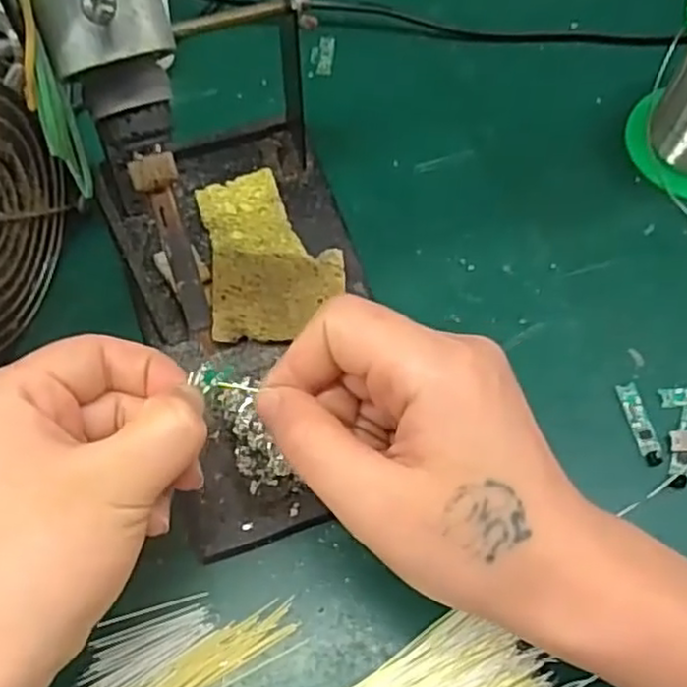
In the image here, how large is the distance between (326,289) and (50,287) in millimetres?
127

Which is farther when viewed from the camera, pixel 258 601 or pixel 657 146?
pixel 657 146

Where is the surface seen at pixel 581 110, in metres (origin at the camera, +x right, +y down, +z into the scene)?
(0.114, -0.110, 0.375)

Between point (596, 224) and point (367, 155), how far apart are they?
11.2 centimetres

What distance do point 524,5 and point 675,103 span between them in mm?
105

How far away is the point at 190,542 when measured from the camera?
273 millimetres

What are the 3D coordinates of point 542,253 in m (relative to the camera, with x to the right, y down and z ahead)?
(0.089, -0.038, 0.340)

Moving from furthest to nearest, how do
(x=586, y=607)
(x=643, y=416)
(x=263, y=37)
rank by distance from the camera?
(x=263, y=37), (x=643, y=416), (x=586, y=607)

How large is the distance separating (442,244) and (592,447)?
11.4 cm

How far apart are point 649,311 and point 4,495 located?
0.271 meters

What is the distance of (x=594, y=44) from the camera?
0.394 meters

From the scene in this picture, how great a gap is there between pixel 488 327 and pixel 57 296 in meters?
0.194

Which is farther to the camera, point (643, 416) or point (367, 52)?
point (367, 52)

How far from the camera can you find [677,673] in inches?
7.52

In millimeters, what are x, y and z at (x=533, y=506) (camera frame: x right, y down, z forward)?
(52, 46, 197)

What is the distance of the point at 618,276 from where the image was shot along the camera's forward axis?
1.095 feet

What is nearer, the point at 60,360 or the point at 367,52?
the point at 60,360

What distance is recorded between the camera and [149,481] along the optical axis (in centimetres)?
19.9

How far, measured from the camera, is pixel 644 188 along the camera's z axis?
1.176 feet

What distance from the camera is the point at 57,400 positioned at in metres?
0.211

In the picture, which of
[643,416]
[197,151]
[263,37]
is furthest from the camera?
[263,37]

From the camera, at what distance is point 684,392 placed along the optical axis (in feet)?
1.010

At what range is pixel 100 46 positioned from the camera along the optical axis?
0.586ft
